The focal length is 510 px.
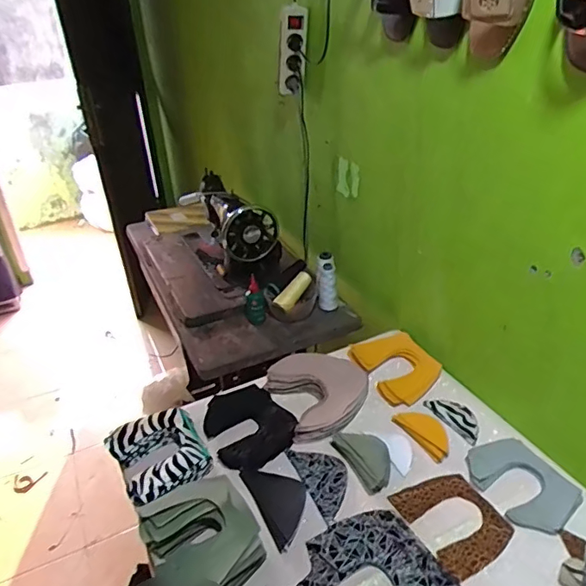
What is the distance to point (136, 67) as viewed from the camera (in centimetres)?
227.6

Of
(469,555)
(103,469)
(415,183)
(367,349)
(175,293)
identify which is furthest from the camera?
(103,469)

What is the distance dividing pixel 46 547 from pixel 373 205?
1.360 meters

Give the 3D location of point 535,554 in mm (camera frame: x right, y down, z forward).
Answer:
(319, 344, 666)

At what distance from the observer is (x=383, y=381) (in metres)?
0.954

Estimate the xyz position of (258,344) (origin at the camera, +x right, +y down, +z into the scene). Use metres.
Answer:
(-0.076, 0.114, 1.130)

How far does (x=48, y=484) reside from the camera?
5.606 ft

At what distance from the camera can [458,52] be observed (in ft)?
2.448

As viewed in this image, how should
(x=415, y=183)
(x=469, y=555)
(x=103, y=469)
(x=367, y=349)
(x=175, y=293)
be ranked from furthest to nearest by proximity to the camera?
(x=103, y=469) > (x=175, y=293) > (x=367, y=349) > (x=415, y=183) > (x=469, y=555)

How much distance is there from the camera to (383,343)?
1036 mm

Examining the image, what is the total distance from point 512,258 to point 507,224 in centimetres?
5.2

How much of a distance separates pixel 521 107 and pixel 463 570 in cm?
61.5

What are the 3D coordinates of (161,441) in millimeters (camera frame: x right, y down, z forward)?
(-222, 251, 855)

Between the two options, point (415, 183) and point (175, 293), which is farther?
point (175, 293)

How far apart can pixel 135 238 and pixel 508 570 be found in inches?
51.01

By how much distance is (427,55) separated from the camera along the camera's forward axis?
2.637ft

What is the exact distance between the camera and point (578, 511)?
0.710 m

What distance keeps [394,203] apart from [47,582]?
1394mm

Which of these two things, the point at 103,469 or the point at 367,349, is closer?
the point at 367,349

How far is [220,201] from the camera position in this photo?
1327mm

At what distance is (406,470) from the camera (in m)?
0.789

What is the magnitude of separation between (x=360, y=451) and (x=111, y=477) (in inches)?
49.17
